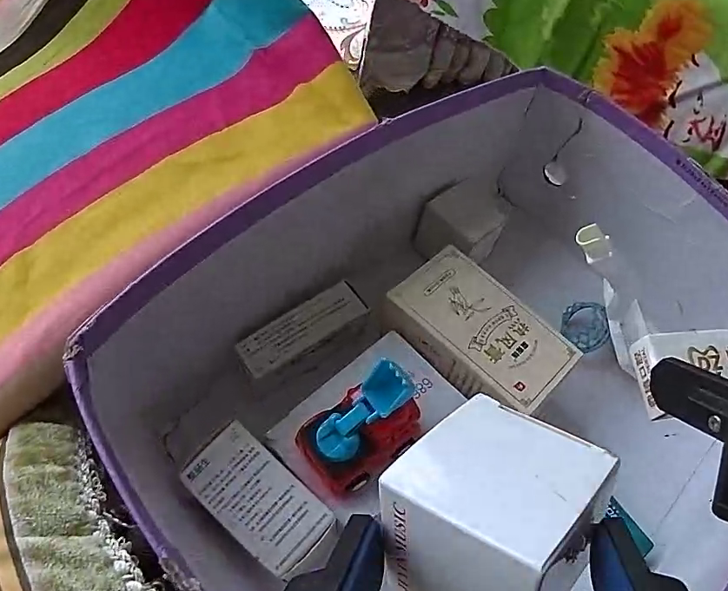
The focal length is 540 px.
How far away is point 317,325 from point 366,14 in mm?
844

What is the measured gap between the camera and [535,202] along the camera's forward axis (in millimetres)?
356

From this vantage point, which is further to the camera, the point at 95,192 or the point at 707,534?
the point at 95,192

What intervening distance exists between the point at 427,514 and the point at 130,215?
7.79 inches

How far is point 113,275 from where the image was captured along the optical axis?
209mm

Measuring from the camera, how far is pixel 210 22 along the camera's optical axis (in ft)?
0.968

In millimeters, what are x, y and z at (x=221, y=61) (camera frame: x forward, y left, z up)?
(287, 88, 138)

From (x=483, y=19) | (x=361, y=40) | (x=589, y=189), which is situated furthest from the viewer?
(x=361, y=40)

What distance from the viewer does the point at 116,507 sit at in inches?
6.53

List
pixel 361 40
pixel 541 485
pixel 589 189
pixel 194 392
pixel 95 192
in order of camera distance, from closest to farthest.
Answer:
pixel 541 485, pixel 95 192, pixel 194 392, pixel 589 189, pixel 361 40

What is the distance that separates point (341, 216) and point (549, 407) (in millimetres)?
158

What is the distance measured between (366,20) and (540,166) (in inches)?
29.79

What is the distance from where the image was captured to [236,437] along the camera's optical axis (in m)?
0.237

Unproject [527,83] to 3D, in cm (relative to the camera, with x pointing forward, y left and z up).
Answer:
(29.1, -9.0, 12.9)

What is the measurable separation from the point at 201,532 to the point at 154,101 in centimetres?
22.7

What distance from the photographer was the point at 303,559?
0.695 ft

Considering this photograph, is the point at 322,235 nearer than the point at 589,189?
Yes

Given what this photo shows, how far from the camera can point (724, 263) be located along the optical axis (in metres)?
0.260

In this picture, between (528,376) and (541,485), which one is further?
(528,376)

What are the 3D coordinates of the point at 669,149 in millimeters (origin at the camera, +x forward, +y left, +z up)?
(261, -167, 90)

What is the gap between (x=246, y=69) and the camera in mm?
282

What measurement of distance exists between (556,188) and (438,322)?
146 mm

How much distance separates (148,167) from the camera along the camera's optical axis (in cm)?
24.7
